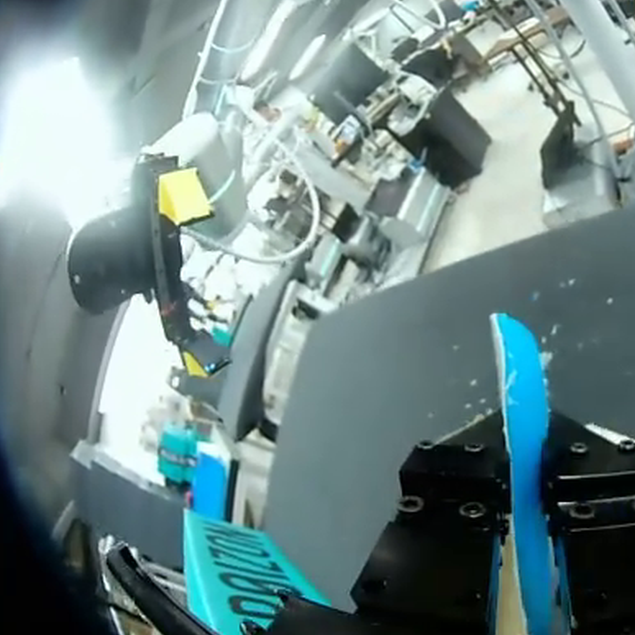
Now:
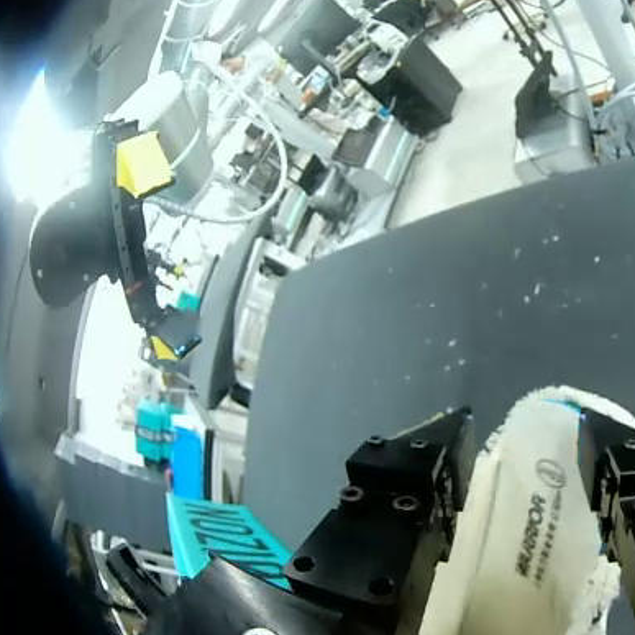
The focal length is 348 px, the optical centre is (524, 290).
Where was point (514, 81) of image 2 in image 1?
[539, 131]
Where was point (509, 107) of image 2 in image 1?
[536, 158]
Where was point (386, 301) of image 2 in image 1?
[413, 343]
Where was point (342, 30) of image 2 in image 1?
[371, 81]
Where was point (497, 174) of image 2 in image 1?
[527, 224]
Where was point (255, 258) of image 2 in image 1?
[288, 300]
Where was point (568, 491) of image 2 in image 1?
hidden
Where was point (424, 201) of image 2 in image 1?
[455, 250]
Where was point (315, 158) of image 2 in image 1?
[348, 206]
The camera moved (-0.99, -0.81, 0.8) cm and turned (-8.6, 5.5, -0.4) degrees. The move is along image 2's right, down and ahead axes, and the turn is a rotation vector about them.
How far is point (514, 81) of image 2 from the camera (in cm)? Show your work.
Same point in image 1: (539, 131)
Lens distortion: too large to triangulate
Depth by eye ≈ 182.6 cm
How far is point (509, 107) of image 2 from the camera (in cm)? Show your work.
Same point in image 1: (536, 158)
Lens distortion: too large to triangulate
Depth by eye ≈ 170.1 cm
